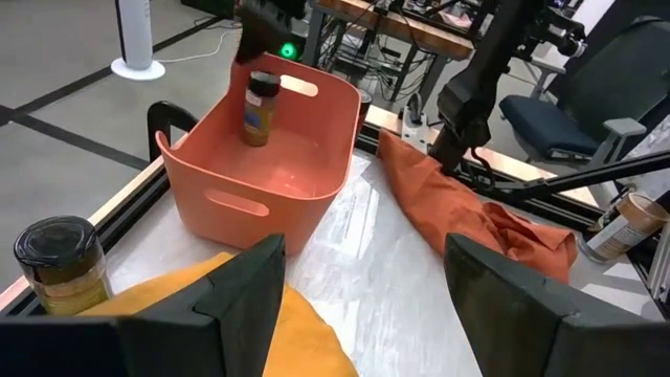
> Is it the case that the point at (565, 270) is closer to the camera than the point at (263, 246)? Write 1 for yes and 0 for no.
0
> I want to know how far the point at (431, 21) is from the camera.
1499 millimeters.
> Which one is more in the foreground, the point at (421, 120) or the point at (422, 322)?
The point at (422, 322).
